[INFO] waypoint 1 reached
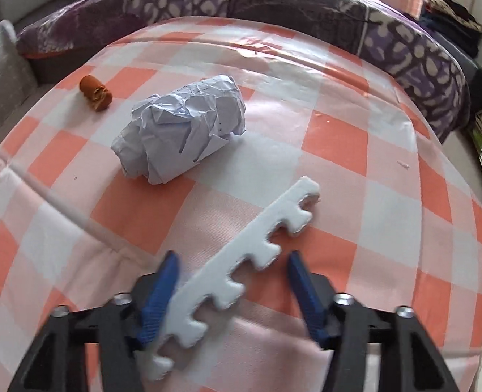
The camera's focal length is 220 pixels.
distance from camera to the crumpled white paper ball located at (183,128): 11.1 centimeters.
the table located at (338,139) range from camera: 17.1 centimeters.
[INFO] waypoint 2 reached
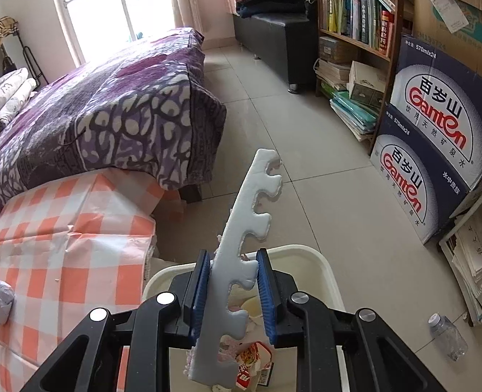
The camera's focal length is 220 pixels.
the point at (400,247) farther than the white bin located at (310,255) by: 24.0 centimeters.
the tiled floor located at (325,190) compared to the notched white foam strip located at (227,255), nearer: The notched white foam strip.
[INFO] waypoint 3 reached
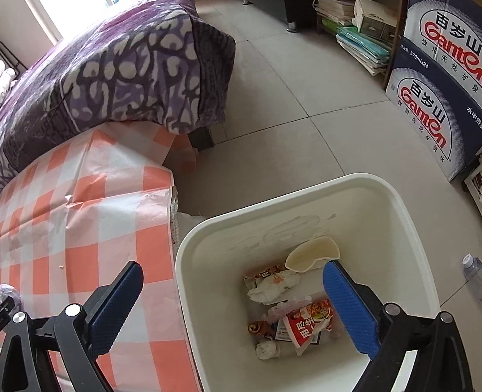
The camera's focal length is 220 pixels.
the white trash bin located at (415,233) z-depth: 16.1 centimeters.
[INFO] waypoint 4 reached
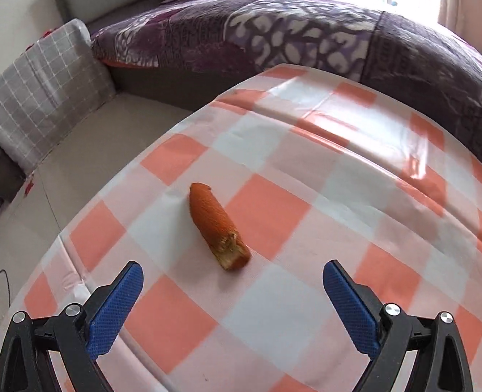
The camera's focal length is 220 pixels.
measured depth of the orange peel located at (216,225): 15.3 centimeters.
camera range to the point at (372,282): 13.3 centimeters.
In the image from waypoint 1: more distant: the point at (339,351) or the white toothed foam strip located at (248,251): The white toothed foam strip located at (248,251).
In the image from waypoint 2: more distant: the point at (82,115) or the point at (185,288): The point at (82,115).
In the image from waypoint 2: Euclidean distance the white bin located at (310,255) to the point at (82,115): 54.6 centimeters.
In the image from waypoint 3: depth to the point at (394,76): 49.6 centimeters.
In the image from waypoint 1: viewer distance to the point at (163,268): 9.7 centimeters.
